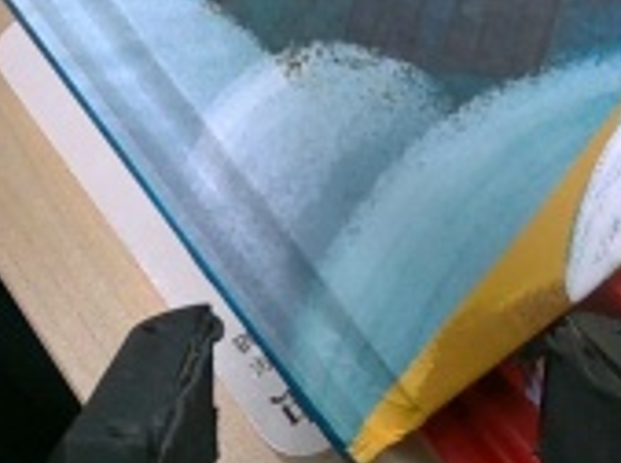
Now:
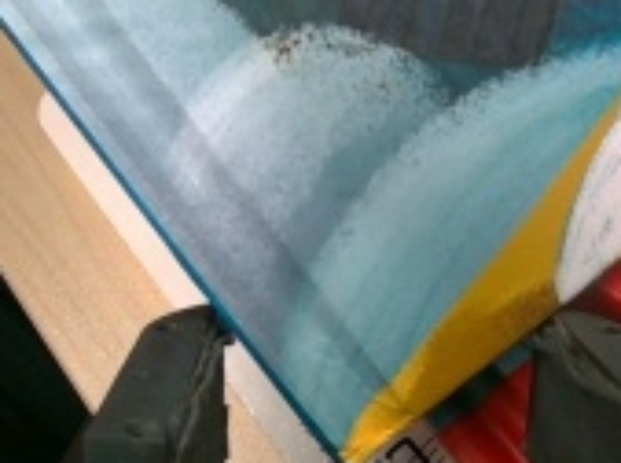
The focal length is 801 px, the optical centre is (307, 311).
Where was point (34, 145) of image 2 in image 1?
out of view
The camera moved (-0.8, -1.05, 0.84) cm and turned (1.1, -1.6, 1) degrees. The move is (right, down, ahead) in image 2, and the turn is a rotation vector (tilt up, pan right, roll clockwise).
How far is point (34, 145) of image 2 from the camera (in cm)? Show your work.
In image 1: out of view, so can't triangulate
Depth by eye ~ 18.6 cm
